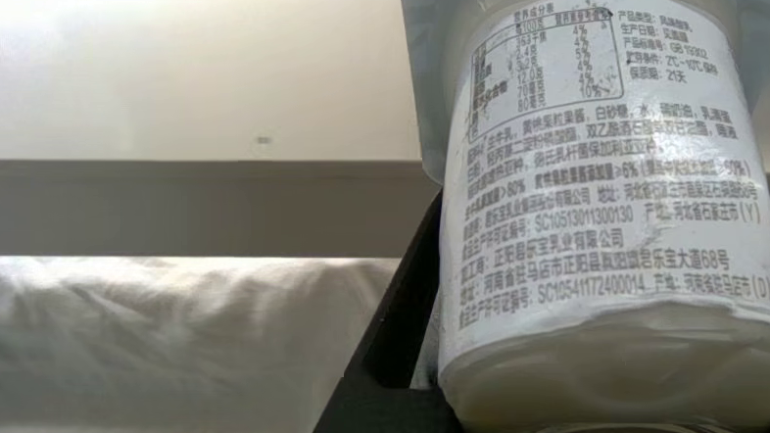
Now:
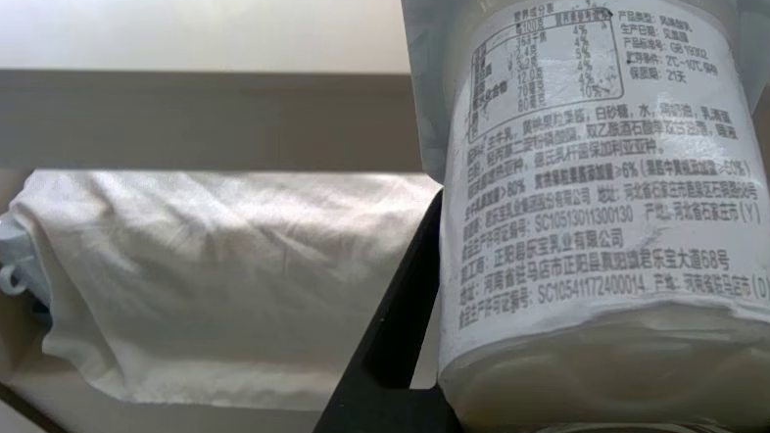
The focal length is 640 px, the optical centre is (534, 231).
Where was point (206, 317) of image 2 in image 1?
[29, 381]
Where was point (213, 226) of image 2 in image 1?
[21, 286]
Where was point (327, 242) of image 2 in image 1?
[147, 303]
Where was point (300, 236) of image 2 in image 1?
[118, 297]
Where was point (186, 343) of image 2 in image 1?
[11, 408]
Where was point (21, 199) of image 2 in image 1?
out of view
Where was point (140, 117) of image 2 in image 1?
out of view
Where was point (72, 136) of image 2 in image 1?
out of view
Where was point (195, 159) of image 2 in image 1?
out of view
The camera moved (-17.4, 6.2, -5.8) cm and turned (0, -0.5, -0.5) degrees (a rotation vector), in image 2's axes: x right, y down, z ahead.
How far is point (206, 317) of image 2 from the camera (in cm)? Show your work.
Same point in image 1: (29, 381)
Lens distortion: small
Corrected for the turn = (29, 381) rotated by (0, 0.5, 0.5) degrees = (37, 376)
Parallax in x = 37 - 206 = -169 px
Pixels from centre = 37 - 534 = -497 px
Depth = (focal length × move right - pixels from centre × move ahead) / parallax = (640 × (-17.4) - (-497) × (-5.8)) / (-169) = (-11136 - 2882.6) / (-169) = -14018.6 / (-169) = 83.0 cm
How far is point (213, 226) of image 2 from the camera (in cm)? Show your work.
Same point in image 1: (21, 286)
Lens distortion: small
Corrected for the turn = (21, 286) rotated by (0, 0.5, 0.5) degrees = (30, 281)
Parallax in x = 30 - 213 = -183 px
Pixels from centre = 30 - 534 = -504 px
Depth = (focal length × move right - pixels from centre × move ahead) / parallax = (640 × (-17.4) - (-504) × (-5.8)) / (-183) = (-11136 - 2923.2) / (-183) = -14059.2 / (-183) = 76.8 cm
